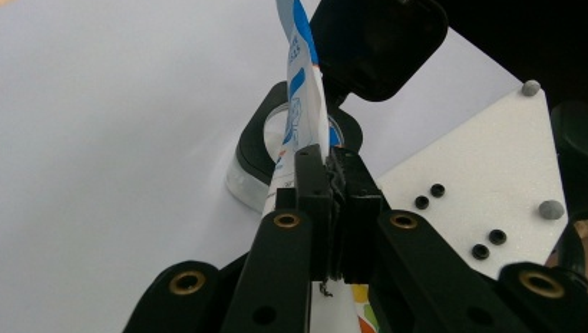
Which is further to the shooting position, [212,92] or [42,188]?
[212,92]

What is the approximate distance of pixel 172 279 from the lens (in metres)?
0.061

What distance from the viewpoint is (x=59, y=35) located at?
26.3cm

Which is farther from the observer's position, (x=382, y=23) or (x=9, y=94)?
(x=9, y=94)

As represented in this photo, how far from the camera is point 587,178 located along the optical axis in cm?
38.1

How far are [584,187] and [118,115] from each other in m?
0.536

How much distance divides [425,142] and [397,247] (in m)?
0.310

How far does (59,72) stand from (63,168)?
8.5 cm

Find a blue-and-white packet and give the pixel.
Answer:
[299,96]

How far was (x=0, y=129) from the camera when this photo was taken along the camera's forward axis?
22.5 cm

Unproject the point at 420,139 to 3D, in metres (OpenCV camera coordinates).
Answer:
(0.141, -0.030, 0.347)

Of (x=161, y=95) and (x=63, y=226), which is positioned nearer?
(x=63, y=226)

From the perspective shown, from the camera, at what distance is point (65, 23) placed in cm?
26.9

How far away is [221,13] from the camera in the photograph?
1.067 feet

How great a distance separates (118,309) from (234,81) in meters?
0.210

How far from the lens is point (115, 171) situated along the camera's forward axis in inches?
9.36

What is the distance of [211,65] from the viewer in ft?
0.980

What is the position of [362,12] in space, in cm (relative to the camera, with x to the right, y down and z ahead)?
(4.0, -9.0, 18.1)
